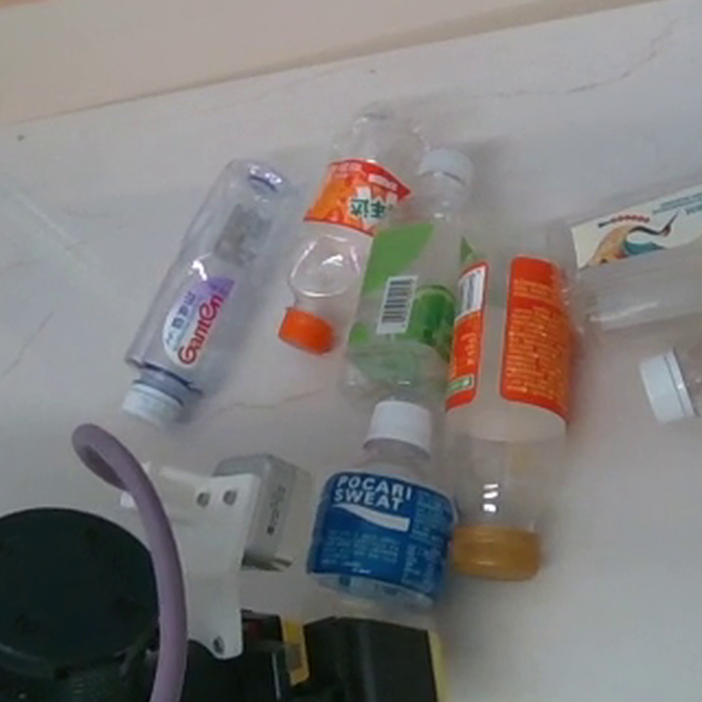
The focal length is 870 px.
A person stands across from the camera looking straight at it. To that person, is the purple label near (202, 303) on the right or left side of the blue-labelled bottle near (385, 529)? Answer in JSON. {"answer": "right"}
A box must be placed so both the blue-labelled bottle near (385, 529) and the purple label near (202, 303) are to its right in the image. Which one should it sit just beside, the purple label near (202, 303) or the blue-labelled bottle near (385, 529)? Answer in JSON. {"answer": "the purple label"}
